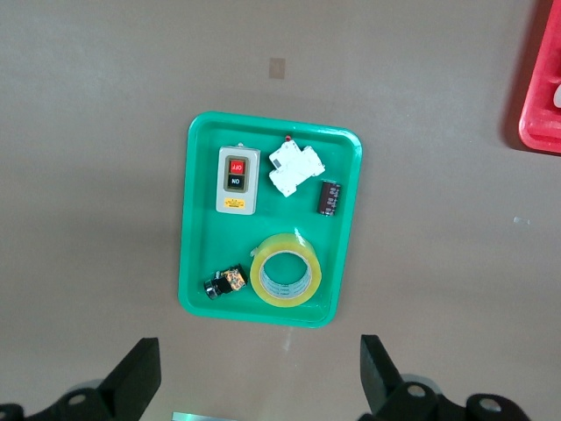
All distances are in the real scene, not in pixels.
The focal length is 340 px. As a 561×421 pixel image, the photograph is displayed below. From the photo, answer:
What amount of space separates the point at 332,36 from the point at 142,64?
0.29 metres

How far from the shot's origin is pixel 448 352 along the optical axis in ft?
2.04

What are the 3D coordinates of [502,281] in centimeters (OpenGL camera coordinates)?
(38.6, -11.7, -59.3)

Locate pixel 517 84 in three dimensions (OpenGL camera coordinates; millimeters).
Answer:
(363, 201, -521)

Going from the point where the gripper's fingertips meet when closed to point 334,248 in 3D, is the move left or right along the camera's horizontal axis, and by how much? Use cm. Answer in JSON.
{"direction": "right", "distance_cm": 9.4}

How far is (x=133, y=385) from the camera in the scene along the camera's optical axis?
12.3cm

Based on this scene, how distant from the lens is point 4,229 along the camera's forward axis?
564mm

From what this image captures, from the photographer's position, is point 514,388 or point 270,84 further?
point 514,388

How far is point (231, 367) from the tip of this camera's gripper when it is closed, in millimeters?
519

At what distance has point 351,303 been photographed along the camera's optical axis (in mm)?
599

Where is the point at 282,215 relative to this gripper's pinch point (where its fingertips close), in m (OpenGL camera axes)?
(0.009, 0.061, -0.397)

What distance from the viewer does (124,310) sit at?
59.9cm

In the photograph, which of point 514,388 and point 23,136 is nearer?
point 23,136

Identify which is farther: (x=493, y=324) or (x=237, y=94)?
(x=493, y=324)

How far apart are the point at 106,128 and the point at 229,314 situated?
1.176 ft

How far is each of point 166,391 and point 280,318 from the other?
0.27 meters

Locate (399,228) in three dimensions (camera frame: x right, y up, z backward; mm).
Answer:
(195, -24, -570)

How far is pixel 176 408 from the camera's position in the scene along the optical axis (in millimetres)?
644

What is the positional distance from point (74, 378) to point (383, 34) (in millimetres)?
799

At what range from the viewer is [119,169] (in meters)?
0.55

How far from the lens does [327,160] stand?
21.35 inches

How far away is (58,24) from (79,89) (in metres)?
0.09

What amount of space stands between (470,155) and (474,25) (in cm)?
19.2

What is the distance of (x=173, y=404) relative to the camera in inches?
25.31

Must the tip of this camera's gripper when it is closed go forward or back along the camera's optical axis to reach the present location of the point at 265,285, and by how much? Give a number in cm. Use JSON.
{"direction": "forward", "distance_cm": 38.3}

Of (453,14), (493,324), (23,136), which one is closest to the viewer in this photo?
(453,14)

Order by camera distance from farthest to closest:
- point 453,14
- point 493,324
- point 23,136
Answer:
point 493,324 → point 23,136 → point 453,14
